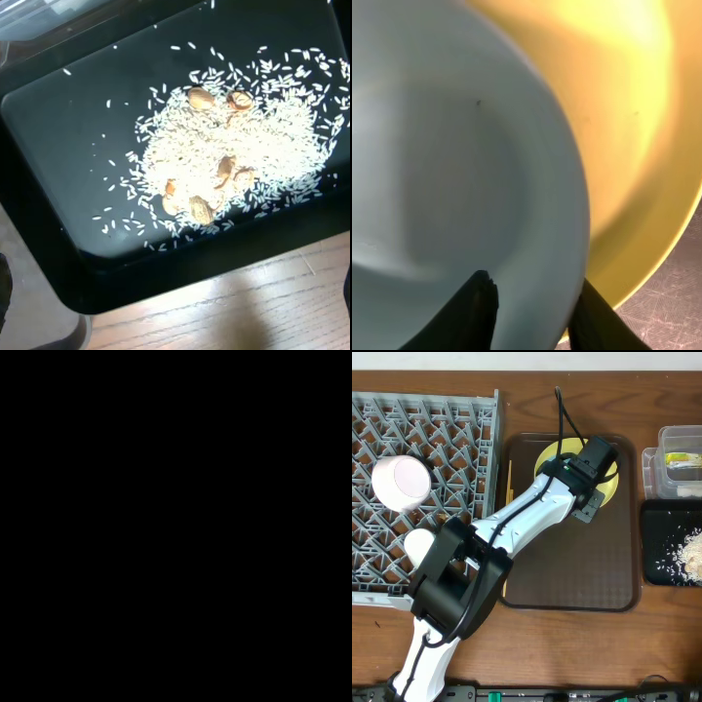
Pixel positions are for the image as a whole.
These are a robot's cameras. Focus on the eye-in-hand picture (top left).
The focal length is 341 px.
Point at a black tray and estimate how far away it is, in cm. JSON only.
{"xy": [51, 172], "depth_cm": 26.8}
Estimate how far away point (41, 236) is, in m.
0.257
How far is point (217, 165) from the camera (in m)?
0.255
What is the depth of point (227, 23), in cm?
23.0
